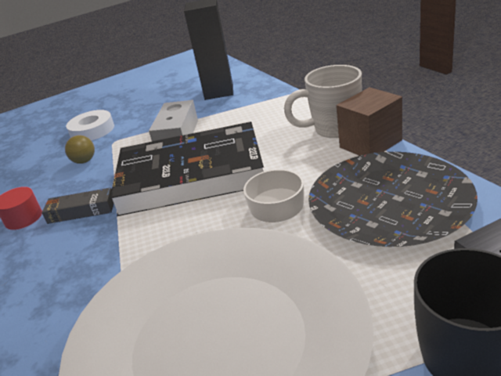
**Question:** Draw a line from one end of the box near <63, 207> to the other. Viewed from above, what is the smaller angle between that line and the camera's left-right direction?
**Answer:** 4°

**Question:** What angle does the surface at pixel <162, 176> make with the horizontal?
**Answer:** 0°

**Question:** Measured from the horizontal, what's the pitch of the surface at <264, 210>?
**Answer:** 86°

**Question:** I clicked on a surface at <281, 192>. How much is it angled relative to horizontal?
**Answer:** 2°

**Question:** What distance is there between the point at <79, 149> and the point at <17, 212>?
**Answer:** 13.3 centimeters

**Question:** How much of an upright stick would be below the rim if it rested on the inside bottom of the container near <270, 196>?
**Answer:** 2.3 centimeters

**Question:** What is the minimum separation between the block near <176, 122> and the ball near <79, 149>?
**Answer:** 8.4 centimeters

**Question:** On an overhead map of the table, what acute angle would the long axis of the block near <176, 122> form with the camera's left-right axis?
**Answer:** 84°

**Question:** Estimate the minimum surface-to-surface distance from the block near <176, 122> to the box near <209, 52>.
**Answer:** 7.3 centimeters

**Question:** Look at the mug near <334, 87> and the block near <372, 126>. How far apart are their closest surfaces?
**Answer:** 0.4 centimeters

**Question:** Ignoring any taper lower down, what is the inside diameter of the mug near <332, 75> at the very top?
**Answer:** 6.5 centimeters

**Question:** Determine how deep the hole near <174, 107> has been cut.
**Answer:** 0.5 centimeters

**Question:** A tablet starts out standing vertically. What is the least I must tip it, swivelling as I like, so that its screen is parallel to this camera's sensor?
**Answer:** 33°

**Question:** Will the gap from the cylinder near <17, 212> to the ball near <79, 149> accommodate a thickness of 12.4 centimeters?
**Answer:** No

